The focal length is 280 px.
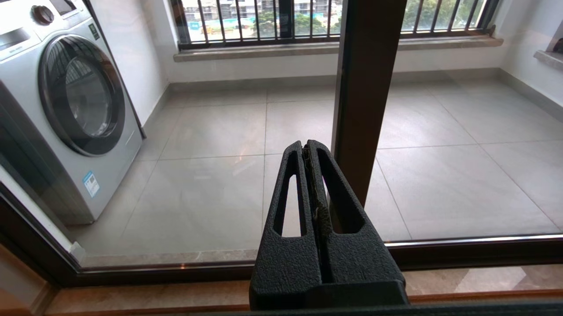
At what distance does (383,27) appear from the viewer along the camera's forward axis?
0.43 meters

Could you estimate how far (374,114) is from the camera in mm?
533

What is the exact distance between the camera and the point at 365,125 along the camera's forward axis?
1.806ft

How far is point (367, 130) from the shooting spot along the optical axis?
0.56m

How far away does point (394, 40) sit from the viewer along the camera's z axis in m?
0.44

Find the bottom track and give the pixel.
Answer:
[175,272]

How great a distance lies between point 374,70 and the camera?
47.6 cm
